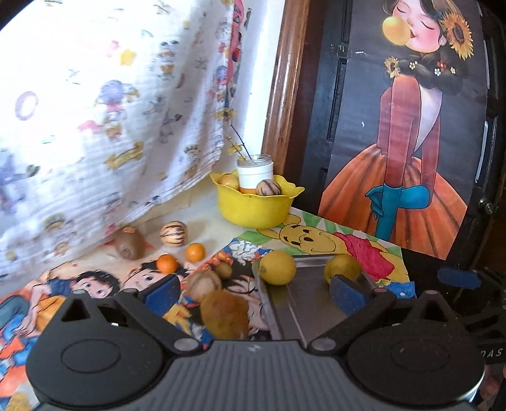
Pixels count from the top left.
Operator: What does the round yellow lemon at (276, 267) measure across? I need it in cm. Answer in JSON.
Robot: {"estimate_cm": 5.7}
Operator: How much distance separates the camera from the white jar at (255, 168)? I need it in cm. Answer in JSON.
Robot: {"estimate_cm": 48.6}
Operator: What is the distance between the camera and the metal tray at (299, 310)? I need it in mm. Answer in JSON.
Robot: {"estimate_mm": 313}
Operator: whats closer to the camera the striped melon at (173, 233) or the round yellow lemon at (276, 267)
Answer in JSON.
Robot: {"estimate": "round yellow lemon"}
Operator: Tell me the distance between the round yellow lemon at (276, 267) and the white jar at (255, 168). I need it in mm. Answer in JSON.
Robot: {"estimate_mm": 232}
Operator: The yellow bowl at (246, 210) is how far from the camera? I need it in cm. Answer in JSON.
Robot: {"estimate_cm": 49.2}
